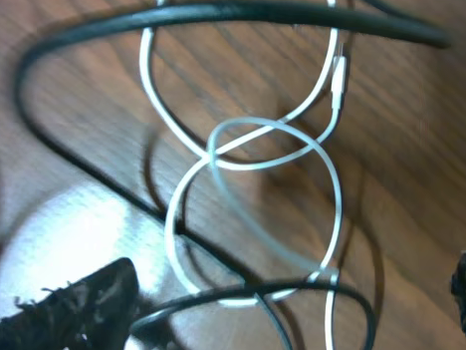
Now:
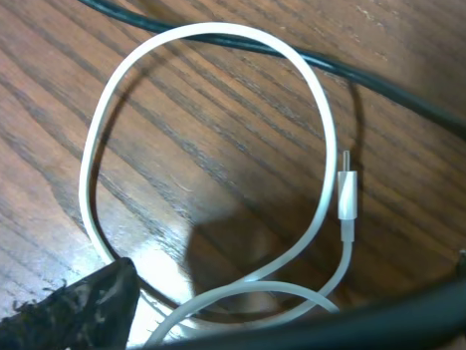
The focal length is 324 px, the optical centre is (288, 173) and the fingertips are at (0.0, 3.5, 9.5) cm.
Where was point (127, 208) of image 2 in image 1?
[178, 77]
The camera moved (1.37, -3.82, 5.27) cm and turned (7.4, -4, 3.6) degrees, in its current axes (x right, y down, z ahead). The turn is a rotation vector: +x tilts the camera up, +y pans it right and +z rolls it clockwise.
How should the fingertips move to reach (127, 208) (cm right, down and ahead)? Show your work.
In image 1: (178, 77)
Lens distortion: small
Corrected for the turn = (178, 77) rotated by (-7.4, 4, -3.6) degrees = (201, 129)
Parallax in y = 129 − 208 = -79 px
Pixels from centre = 129 − 173 = -44 px
Depth = (focal length × move down − pixels from centre × move ahead) / parallax = (324 × (-3.82) − (-44) × 5.27) / (-79) = (-1237.68 − (-231.88)) / (-79) = -1005.8 / (-79) = 12.7 cm
Right of the camera = (x − centre x) × depth / focal length = (127 − 288) × 12.7 / 324 = -6.3 cm
Down from the camera = (y − centre y) × depth / focal length = (208 − 173) × 12.7 / 324 = 1.4 cm
From the fingertips = (right, down, depth) − fingertips = (-6.3, 1.4, 12.7) − (0.0, 3.5, 9.5) = (-6.3, -2.1, 3.2) cm
Would closing now pinch that exact spot? no
